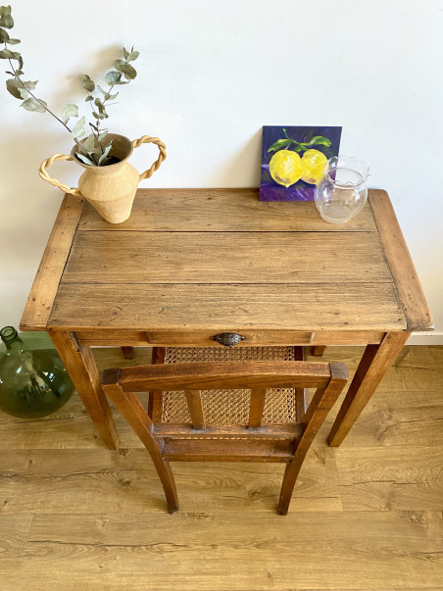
> Tell me how far into the scene the vintage wooden desk sits, measured from the camera.
Somewhere near 5.2 feet.
> I'm checking: the table apron further than 13 feet from the camera? True or false?
false
> Determine whether the glass pitcher at (342, 189) is located at a distance greater than 3 feet from the camera. True or false?
true
> What's the distance from my viewpoint to point (257, 135)?
Close to 5.5 feet.
> distance the glass pitcher at (342, 189) and the table apron at (206, 337)
approx 1.6 feet
> How far do you reckon point (277, 192) is from the vintage wooden desk at (226, 283)?
The distance is about 0.9 feet.
> Please compute the straight-line distance between the beige ceramic vase at (109, 177) and point (100, 274).
Around 0.7 feet.
